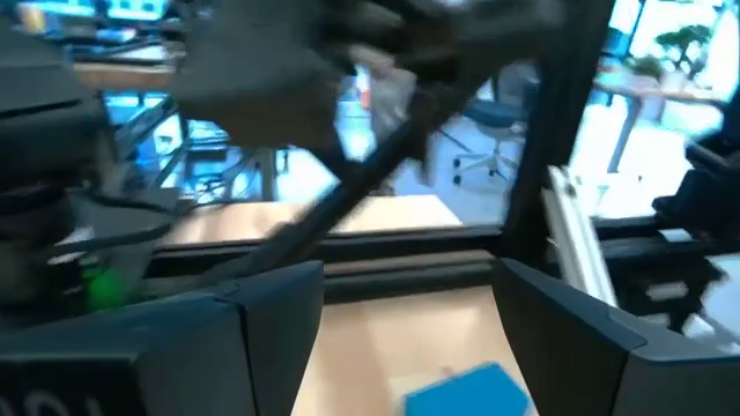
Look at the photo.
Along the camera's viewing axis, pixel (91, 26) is 261 cm out.
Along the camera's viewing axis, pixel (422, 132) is 21 cm out.
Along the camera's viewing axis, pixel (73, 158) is 22 cm out.
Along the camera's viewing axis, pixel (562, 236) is 28 cm out.
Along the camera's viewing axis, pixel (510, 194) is 31 cm out.
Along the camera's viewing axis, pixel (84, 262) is 25 cm out.
